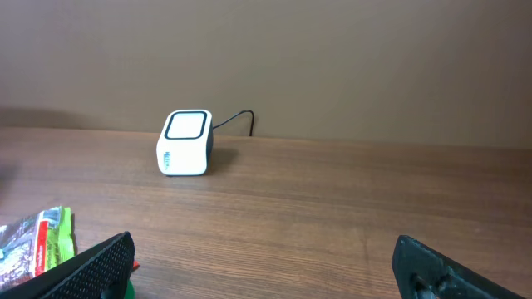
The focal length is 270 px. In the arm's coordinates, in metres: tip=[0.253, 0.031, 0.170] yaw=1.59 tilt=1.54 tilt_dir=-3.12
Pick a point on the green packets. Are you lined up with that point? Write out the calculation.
Green packets: at (37, 241)
Where the gripper would land if lowered straight down: below the image
Gap right in the image ≈ -0.271 m
Gap up in the image ≈ 0.164 m
Image right, in the arm's axes = (cos(yaw), sin(yaw)) = (cos(1.59), sin(1.59)) = (-0.019, 1.000)
Image up, in the arm's axes = (-sin(yaw), cos(yaw)) = (-1.000, -0.019)
Move = gap right × image right + gap up × image up = -0.271 × (-0.019, 1.000) + 0.164 × (-1.000, -0.019) = (-0.159, -0.274) m
Target = tip + move = (0.253, 0.031) + (-0.159, -0.274) = (0.094, -0.243) m
Distance to move = √((-0.159)² + (-0.274)²) = 0.317 m
Lined up (within 0.02 m)? 0.317 ≥ 0.02, so no
